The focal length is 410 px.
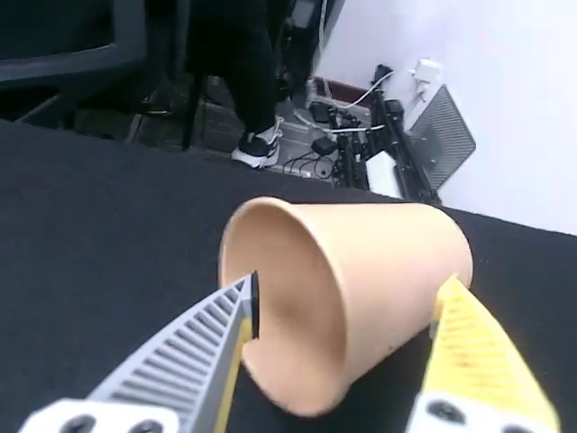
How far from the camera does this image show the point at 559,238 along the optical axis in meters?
0.270

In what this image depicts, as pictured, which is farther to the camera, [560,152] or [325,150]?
[325,150]

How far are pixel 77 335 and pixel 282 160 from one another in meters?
1.377

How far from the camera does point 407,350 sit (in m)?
0.190

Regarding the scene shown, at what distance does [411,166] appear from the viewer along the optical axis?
1.324 meters

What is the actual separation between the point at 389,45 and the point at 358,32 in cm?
12.6

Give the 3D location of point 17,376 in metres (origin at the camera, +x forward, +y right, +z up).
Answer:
(0.137, -0.087, -0.055)

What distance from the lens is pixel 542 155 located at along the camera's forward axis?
2.706 ft

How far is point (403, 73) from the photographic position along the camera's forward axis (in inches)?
59.78

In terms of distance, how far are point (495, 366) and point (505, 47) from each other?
1.105 meters

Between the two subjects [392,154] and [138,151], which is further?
[392,154]

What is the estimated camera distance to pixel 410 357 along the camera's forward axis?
0.188 meters

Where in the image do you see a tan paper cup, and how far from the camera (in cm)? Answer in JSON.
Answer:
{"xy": [352, 299], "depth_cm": 11.5}

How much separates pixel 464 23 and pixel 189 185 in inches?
48.03

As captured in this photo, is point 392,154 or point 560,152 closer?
point 560,152

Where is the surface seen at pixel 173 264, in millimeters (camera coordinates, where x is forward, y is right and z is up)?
(179, -46, -23)

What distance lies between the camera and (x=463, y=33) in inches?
45.58

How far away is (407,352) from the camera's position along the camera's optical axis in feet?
0.622
